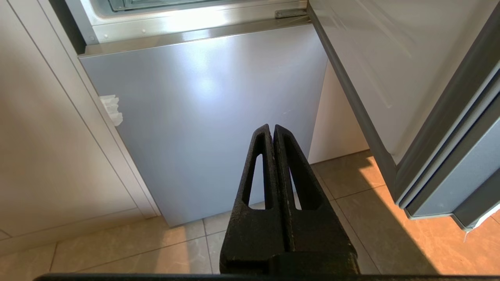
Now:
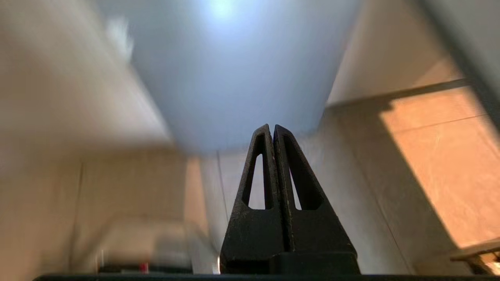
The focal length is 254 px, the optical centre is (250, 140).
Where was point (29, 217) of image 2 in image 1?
out of view
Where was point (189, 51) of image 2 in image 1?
[175, 119]
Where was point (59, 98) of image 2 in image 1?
[43, 170]
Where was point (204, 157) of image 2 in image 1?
[189, 225]
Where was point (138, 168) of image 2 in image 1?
[119, 243]
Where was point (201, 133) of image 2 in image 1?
[186, 199]
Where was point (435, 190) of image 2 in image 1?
[427, 242]
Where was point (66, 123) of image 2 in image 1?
[45, 197]
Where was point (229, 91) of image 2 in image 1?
[213, 155]
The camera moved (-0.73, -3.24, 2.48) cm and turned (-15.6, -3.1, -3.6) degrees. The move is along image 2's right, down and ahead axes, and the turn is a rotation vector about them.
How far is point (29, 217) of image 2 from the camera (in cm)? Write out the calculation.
Match in image 1: out of view, so can't triangulate
Estimated depth: about 106.3 cm
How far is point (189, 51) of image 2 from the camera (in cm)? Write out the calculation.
Match in image 1: (175, 119)
Lens distortion: small
Without the rotation = (175, 119) rotated by (15.6, 3.1, 3.6) degrees = (189, 42)
Shift in y = 42 - 51 = -9 px, too small to triangulate
Estimated depth: about 65.5 cm
